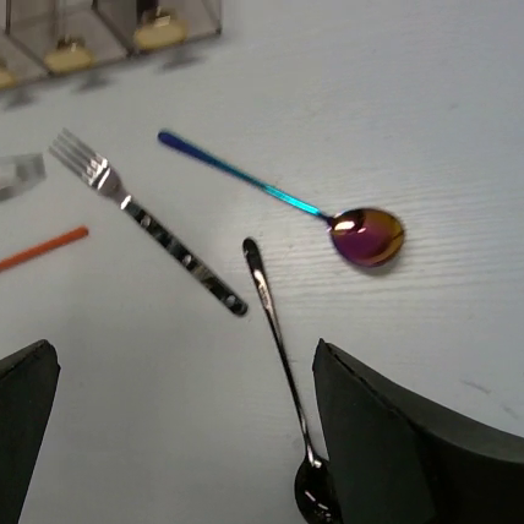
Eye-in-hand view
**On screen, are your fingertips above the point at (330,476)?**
yes

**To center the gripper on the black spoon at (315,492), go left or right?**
right

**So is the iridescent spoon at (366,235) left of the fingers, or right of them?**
right

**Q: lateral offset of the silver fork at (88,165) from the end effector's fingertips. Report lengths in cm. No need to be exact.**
left by 9cm

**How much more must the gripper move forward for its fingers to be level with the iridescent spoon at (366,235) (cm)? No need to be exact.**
14cm

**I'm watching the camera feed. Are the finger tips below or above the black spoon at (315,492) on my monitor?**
above

